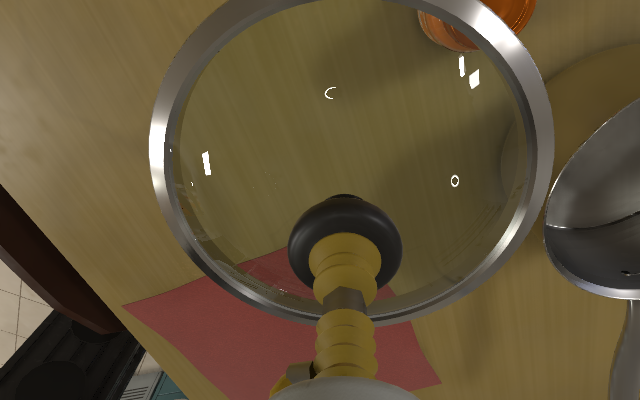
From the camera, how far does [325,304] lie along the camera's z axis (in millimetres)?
104

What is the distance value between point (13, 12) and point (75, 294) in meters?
0.400

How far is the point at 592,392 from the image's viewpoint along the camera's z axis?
1.589ft

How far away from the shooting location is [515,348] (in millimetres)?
448

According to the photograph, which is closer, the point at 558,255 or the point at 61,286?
the point at 558,255

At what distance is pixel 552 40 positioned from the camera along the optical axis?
27.3cm

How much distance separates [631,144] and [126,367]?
0.985 meters

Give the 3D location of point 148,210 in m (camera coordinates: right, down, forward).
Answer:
(-0.178, 0.011, 0.371)

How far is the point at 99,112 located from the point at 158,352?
1.095ft

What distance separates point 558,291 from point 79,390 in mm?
862

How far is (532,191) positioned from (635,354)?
28.0cm

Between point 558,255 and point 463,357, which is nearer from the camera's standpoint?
point 558,255

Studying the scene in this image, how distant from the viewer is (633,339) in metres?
0.306

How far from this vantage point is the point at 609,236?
1.092 feet

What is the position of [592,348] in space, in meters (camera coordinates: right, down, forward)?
(0.336, 0.183, 0.441)

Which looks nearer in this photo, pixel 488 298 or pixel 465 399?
pixel 488 298

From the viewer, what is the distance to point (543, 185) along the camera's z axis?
15.6 cm

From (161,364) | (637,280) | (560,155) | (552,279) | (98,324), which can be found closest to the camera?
(560,155)

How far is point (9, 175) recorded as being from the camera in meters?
0.359

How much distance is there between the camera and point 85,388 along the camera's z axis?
0.725 meters

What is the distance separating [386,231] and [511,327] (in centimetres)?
40.1

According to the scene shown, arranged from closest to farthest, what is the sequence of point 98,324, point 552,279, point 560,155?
point 560,155
point 552,279
point 98,324

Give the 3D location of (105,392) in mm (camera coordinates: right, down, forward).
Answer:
(-442, 396, 736)
